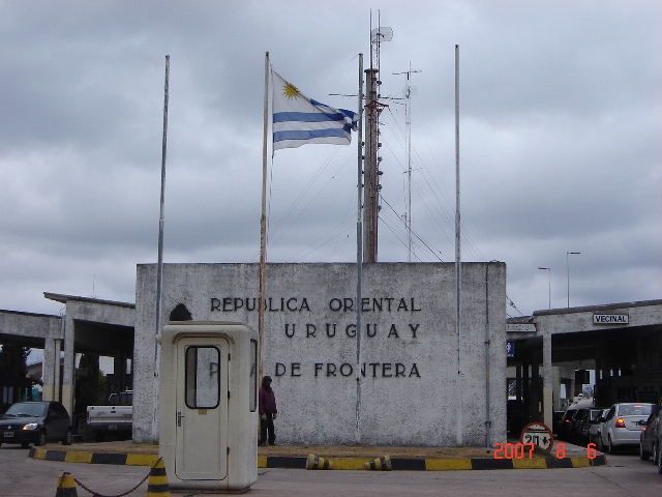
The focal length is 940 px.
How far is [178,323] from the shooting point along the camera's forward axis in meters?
13.7

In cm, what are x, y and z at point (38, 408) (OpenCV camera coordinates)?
(-887, 485, 2847)

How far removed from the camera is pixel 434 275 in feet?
80.9

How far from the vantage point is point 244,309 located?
82.1ft

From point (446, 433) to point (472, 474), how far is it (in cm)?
603

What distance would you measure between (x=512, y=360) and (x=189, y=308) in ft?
95.9

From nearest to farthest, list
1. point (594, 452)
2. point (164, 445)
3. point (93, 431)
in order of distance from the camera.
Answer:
point (164, 445)
point (594, 452)
point (93, 431)

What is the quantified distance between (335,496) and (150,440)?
1237 cm

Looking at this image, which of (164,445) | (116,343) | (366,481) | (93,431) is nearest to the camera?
(164,445)

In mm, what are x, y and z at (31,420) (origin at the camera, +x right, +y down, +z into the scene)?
(-8800, 5061, 27547)

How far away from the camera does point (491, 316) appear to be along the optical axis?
2436cm

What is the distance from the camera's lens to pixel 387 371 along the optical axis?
80.0 feet

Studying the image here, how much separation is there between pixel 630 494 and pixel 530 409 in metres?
33.2

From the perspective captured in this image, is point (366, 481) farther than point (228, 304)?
No

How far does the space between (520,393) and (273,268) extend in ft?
121

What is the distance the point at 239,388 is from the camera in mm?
13445

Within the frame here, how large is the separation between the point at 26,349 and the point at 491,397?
4285 cm

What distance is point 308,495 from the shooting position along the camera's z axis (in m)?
13.5

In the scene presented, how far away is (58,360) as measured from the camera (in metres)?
37.6

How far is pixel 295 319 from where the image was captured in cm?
2492

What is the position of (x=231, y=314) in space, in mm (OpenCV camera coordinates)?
(-2664, 1753, 25016)

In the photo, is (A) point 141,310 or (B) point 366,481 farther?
(A) point 141,310

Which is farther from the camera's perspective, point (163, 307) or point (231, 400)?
point (163, 307)
